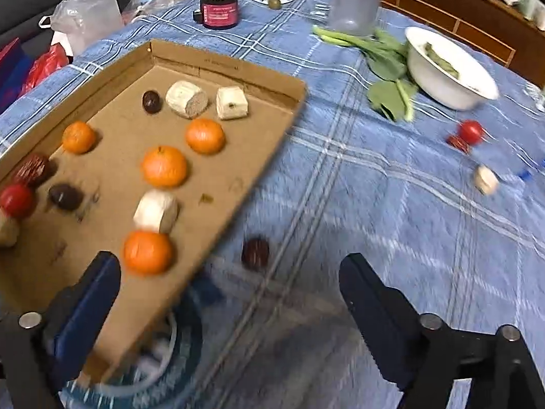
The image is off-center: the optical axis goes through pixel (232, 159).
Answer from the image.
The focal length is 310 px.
Where is the white chunk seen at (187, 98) located with respect to the camera? Answer as x, y, z in inches, with axes x forward, y left, z up. (11.4, 1.6, 2.6)
